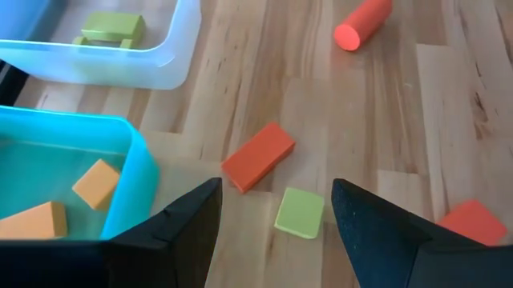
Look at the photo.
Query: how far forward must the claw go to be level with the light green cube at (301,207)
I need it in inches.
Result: It's 2.6 in.
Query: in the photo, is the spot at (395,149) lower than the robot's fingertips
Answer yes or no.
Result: No.
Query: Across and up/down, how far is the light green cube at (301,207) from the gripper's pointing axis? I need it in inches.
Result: Shift 0.8 in right and 2.0 in down.
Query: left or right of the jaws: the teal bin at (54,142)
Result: Left, judging by the image.
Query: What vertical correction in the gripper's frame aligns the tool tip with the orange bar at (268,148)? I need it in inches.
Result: Shift 0.9 in down.
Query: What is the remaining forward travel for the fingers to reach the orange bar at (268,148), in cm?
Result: 11.1 cm ahead.
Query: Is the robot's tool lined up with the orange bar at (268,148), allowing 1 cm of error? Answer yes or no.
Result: No.
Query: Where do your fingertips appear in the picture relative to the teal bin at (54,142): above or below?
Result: The fingertips appear below the teal bin at (54,142) in the picture.
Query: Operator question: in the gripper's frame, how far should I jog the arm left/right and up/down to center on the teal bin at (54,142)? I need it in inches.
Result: It's 8.0 in left and 1.0 in down.
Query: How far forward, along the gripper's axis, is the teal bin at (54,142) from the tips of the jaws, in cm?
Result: 13.2 cm ahead.
